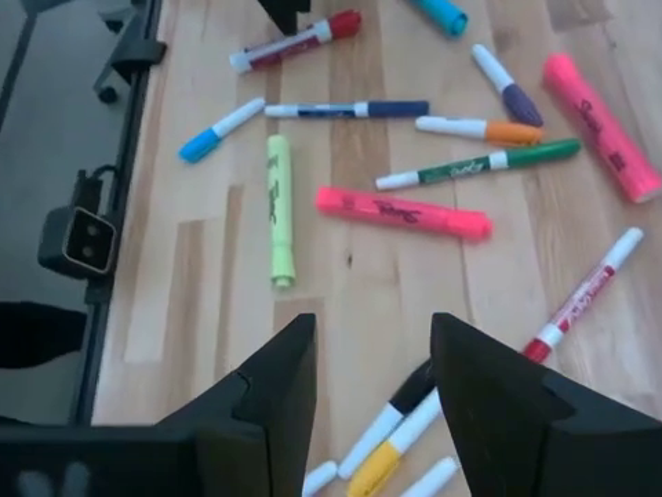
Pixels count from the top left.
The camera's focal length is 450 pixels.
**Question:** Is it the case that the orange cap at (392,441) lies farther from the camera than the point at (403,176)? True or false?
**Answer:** false

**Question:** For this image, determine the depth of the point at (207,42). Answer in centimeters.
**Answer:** 44.2 centimeters

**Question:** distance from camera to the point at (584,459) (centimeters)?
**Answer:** 5.2 centimeters

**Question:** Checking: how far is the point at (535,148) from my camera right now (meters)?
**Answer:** 0.298 meters

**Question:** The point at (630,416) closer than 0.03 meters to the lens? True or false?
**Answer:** false

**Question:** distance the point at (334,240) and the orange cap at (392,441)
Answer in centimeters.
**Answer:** 13.9 centimeters

